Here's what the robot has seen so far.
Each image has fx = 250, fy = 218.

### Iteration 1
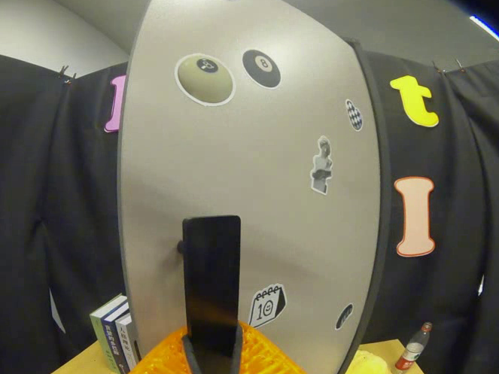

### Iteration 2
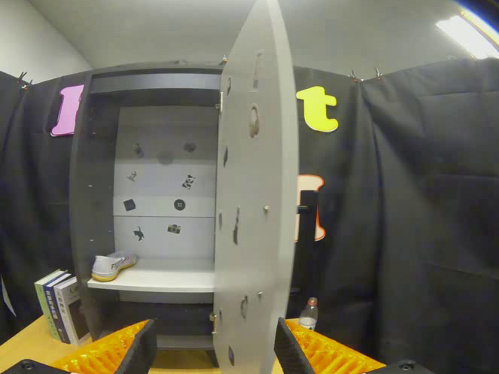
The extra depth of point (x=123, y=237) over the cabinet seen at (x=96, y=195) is 50 mm.
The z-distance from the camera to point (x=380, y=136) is 474 mm.
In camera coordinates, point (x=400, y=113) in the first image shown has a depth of 348 mm.
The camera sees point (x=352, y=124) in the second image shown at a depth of 479 mm.
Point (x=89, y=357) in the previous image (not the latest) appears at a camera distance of 225 mm.
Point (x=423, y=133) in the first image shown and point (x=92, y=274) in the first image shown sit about 745 mm from each other.
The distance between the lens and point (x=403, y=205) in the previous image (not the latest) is 338 mm.
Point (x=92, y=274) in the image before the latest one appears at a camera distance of 445 mm.
